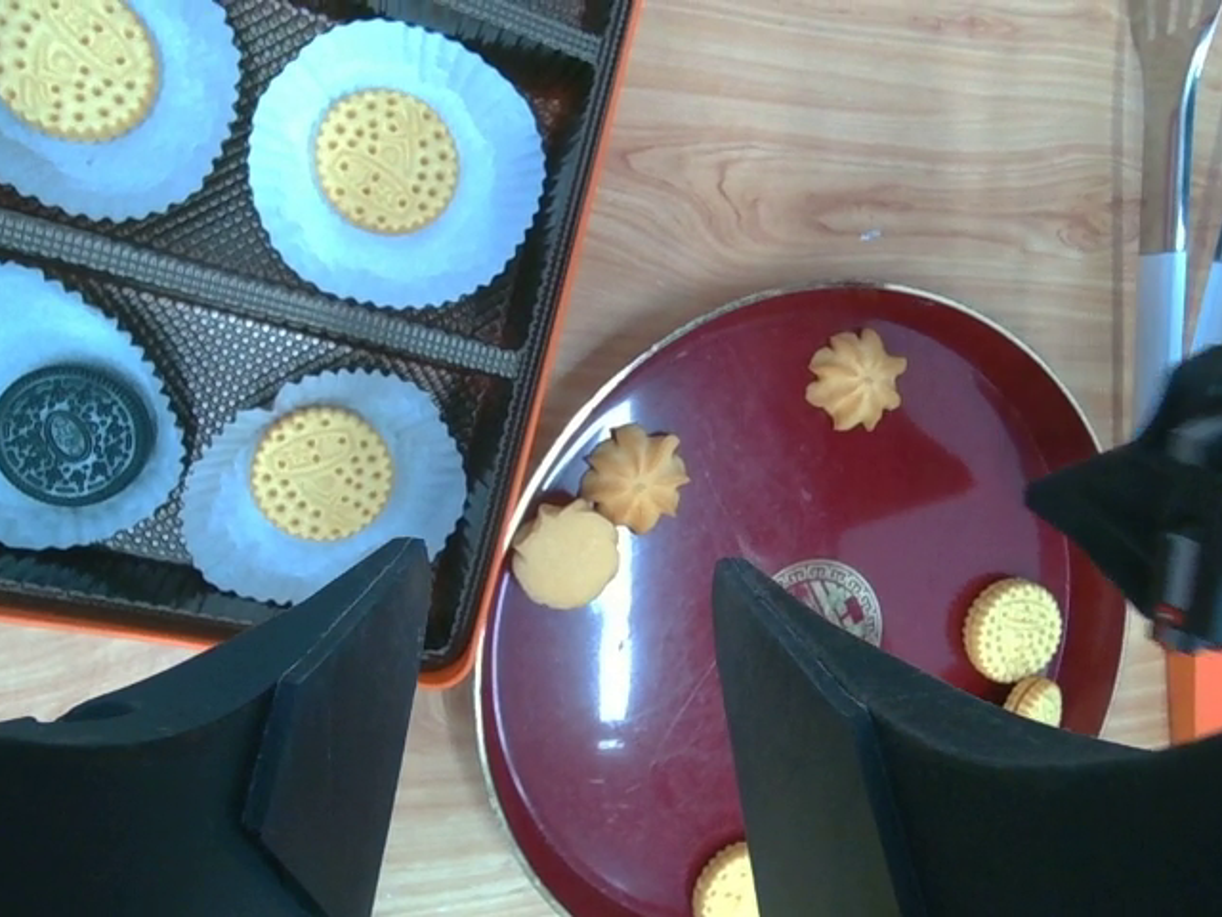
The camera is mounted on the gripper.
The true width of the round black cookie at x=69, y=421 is 2 inches.
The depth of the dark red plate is 14 inches.
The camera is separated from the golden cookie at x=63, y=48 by 10 inches.
